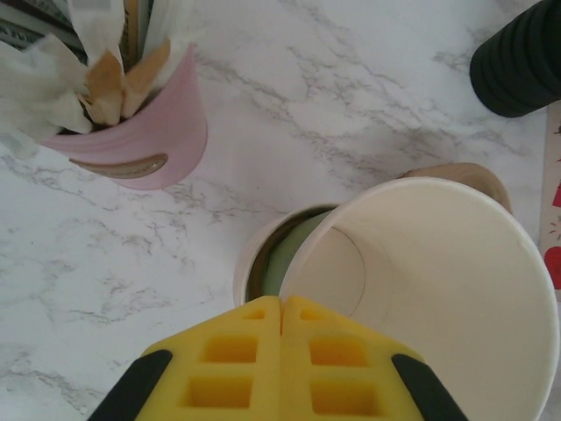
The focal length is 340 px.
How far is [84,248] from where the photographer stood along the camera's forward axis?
0.948ft

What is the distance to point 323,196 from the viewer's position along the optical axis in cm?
32.4

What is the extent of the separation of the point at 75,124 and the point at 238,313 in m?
0.102

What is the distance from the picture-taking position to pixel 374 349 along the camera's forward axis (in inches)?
2.56

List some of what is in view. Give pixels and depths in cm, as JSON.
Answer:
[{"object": "cup", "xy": [438, 289], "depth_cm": 14.3}]

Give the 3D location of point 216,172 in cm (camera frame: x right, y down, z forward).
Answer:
(-5.7, -3.3, 31.2)

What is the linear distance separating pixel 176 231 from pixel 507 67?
0.339 metres

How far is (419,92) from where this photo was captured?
0.350m

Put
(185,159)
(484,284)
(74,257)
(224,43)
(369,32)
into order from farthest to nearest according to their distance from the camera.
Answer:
(369,32) > (224,43) > (74,257) > (185,159) > (484,284)

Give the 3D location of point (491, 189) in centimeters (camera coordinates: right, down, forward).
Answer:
(17.6, -1.6, 28.3)

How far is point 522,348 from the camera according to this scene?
0.108m

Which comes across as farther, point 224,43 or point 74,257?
point 224,43

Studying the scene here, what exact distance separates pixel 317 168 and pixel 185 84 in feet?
0.563

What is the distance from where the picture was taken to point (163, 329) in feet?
0.959

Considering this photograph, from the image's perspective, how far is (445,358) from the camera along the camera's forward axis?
0.437 ft

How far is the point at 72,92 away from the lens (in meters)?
0.107

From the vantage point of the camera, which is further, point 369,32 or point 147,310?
point 369,32

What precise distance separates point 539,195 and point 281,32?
1.041 ft
